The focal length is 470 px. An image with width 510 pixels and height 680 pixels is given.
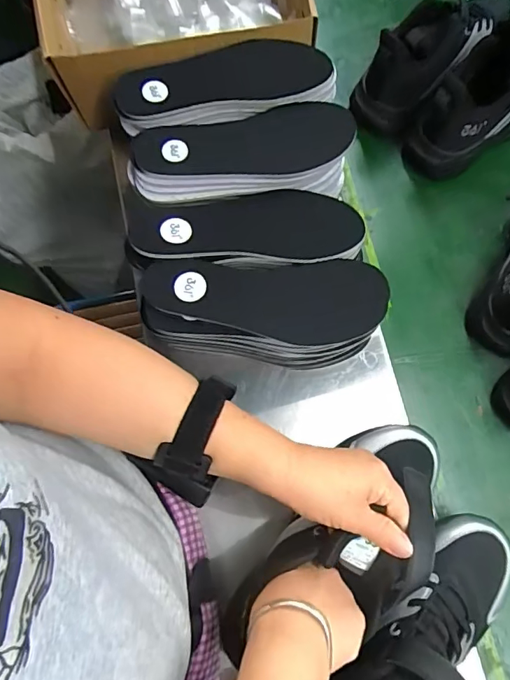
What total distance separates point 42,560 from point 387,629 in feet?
0.845

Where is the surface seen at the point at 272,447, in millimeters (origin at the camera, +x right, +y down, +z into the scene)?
(13, 72, 315)

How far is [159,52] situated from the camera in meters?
0.465

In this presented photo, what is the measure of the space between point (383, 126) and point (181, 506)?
47.0 cm

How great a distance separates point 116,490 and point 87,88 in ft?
1.257

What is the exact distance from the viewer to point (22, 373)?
285 millimetres

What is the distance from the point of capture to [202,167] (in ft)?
1.443

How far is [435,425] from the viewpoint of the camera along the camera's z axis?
478 mm

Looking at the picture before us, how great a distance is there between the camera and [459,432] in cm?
47.5

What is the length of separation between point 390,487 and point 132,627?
181 millimetres

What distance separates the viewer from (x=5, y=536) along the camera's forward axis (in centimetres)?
19.6

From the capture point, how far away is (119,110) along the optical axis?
0.450m

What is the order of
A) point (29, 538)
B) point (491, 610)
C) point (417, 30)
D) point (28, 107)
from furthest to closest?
1. point (28, 107)
2. point (417, 30)
3. point (491, 610)
4. point (29, 538)

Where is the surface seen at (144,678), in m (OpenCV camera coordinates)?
(-0.058, 0.181, 0.258)

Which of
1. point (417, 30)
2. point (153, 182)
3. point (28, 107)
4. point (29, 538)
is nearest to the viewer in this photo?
point (29, 538)

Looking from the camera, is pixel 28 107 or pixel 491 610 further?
pixel 28 107

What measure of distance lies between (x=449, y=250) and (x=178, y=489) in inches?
15.20

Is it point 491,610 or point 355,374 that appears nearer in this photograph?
point 491,610

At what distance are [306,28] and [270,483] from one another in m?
0.430

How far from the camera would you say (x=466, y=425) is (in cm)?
47.9

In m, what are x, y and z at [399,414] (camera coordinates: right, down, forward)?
(0.148, 0.076, 0.468)

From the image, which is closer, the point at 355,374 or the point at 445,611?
the point at 445,611

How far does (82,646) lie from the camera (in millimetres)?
224
